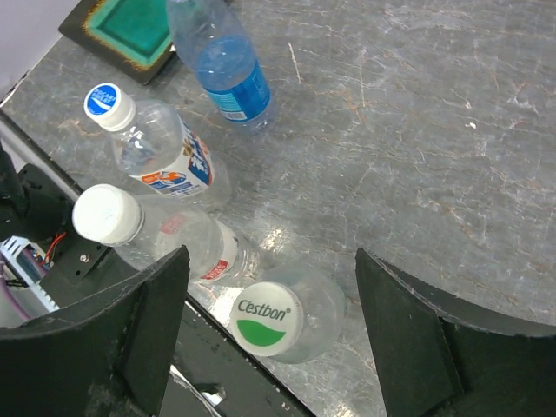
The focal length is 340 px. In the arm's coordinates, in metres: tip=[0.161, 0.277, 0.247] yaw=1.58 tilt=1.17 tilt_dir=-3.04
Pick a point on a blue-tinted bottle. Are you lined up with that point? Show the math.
Blue-tinted bottle: at (213, 43)
Where the gripper would land if lowered straight down: (321, 289)
Error right in the picture ≈ -0.069 m
Error up in the picture ≈ 0.199 m
Picture right, in the arm's axes = (cos(yaw), sin(yaw)) = (cos(1.58), sin(1.58)) = (-0.009, 1.000)
Picture up, in the arm's axes = (-sin(yaw), cos(yaw)) = (-1.000, -0.009)
Move = error right × picture right + error up × picture up = -0.069 × (-0.009, 1.000) + 0.199 × (-1.000, -0.009) = (-0.198, -0.071) m
Goal = tip + move = (0.161, 0.277) + (-0.198, -0.071) = (-0.037, 0.206) m
Distance to move = √((-0.198)² + (-0.071)²) = 0.210 m
Lined up (within 0.02 m)? 0.210 ≥ 0.02, so no
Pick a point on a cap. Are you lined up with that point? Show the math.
Cap: at (267, 310)
Where the gripper would land if lowered straight down: (321, 289)
Error right in the picture ≈ -0.003 m
Error up in the picture ≈ -0.022 m
Picture right, in the arm's axes = (cos(yaw), sin(yaw)) = (cos(1.58), sin(1.58)) = (-0.009, 1.000)
Picture up, in the arm's axes = (-sin(yaw), cos(yaw)) = (-1.000, -0.009)
Move = error right × picture right + error up × picture up = -0.003 × (-0.009, 1.000) + (-0.022) × (-1.000, -0.009) = (0.022, -0.003) m
Goal = tip + move = (0.161, 0.277) + (0.022, -0.003) = (0.183, 0.274) m
Distance to move = √(0.022² + (-0.003)²) = 0.022 m
Lined up (within 0.02 m)? 0.022 ≥ 0.02, so no
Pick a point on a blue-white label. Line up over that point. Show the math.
Blue-white label: at (240, 103)
Where the gripper would land if lowered straight down: (321, 289)
Error right in the picture ≈ -0.068 m
Error up in the picture ≈ 0.187 m
Picture right, in the arm's axes = (cos(yaw), sin(yaw)) = (cos(1.58), sin(1.58)) = (-0.009, 1.000)
Picture up, in the arm's axes = (-sin(yaw), cos(yaw)) = (-1.000, -0.009)
Move = error right × picture right + error up × picture up = -0.068 × (-0.009, 1.000) + 0.187 × (-1.000, -0.009) = (-0.186, -0.070) m
Goal = tip + move = (0.161, 0.277) + (-0.186, -0.070) = (-0.025, 0.207) m
Distance to move = √((-0.186)² + (-0.070)²) = 0.199 m
Lined up before the move (within 0.02 m)? 0.199 ≥ 0.02, so no
